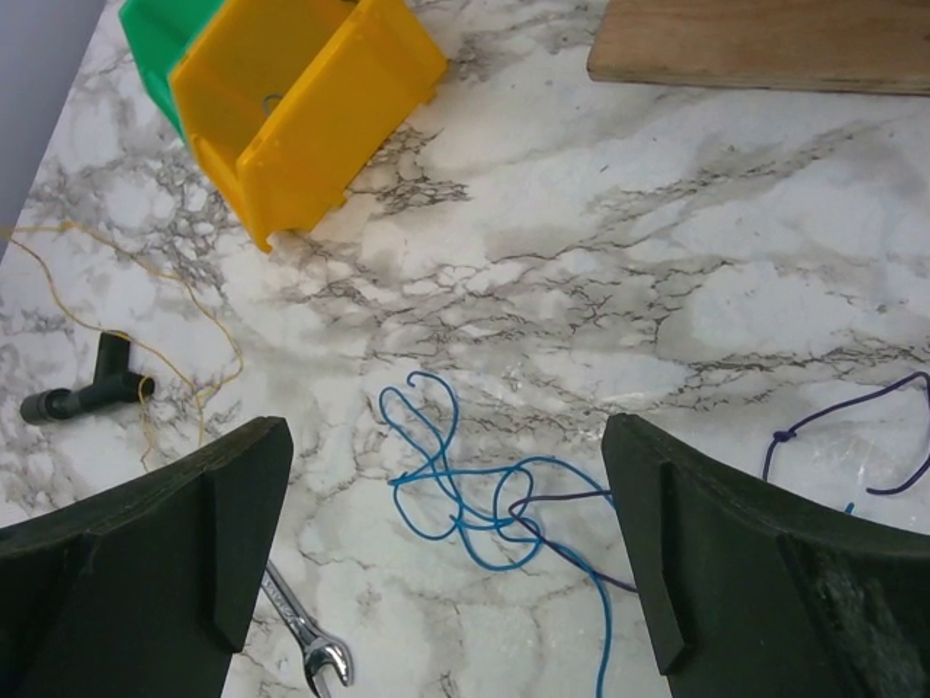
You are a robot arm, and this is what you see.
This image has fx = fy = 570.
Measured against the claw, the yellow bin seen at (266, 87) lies left.
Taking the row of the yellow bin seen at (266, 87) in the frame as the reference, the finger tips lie below it.
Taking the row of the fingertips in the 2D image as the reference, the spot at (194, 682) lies below it.
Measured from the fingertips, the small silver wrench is 23 cm away.
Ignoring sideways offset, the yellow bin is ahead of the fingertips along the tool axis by 33 cm.
